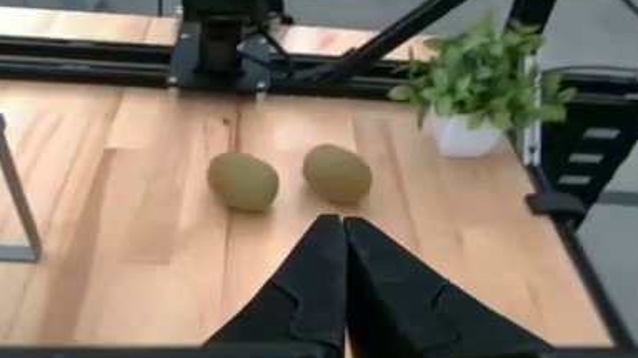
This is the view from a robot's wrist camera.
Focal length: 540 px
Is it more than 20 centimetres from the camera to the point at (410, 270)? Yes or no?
no

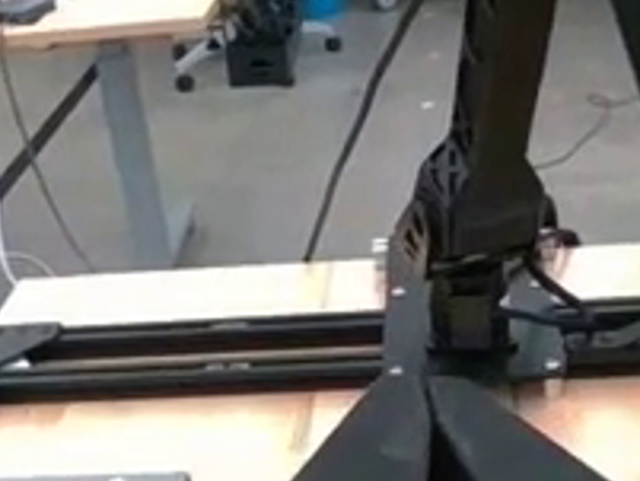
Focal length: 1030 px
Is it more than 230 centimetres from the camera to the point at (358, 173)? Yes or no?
yes

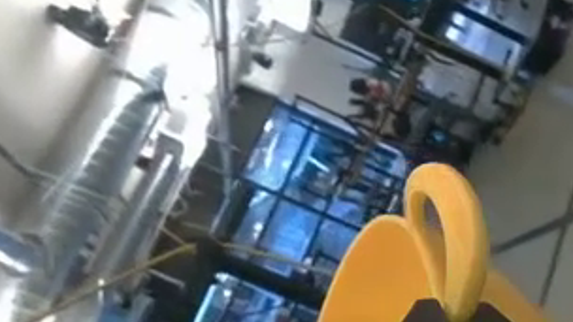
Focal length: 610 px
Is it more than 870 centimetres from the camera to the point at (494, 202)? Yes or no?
no

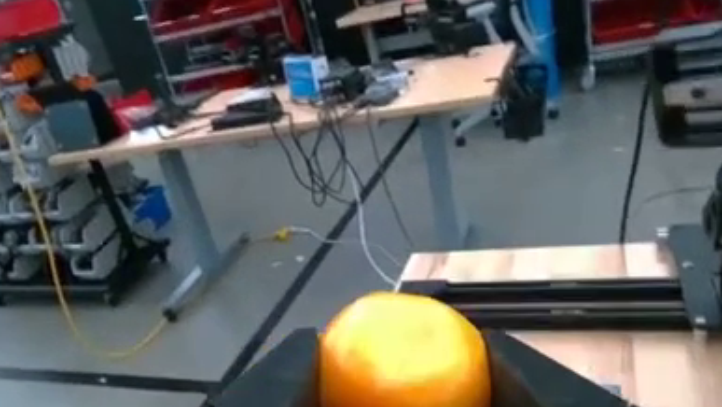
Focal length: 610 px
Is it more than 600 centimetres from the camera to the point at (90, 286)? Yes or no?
no

